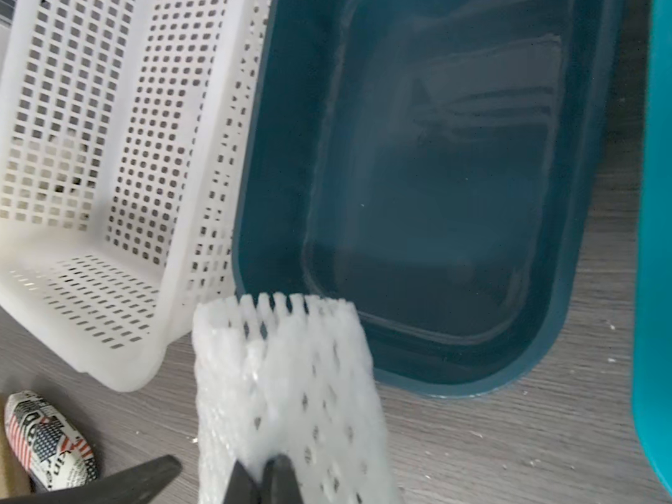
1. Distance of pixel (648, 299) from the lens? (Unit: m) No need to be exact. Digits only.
0.13
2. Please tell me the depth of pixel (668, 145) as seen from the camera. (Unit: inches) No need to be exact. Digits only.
5
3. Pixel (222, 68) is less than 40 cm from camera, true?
Yes.
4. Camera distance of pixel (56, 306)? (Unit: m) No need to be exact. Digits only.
0.27
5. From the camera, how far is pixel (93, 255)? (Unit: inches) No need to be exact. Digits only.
15
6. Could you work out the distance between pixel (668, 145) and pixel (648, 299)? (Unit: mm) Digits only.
39
